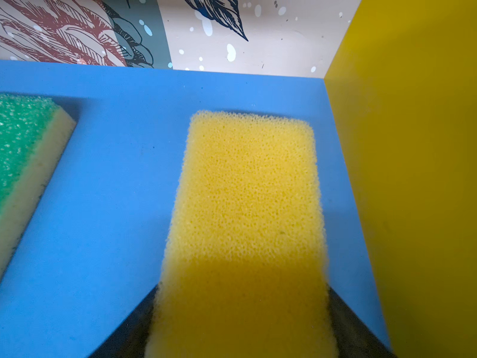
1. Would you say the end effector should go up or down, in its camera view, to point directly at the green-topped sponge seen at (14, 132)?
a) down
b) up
b
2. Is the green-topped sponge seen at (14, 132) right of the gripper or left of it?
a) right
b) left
b
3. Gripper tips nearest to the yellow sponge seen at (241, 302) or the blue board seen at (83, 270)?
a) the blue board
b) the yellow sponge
b
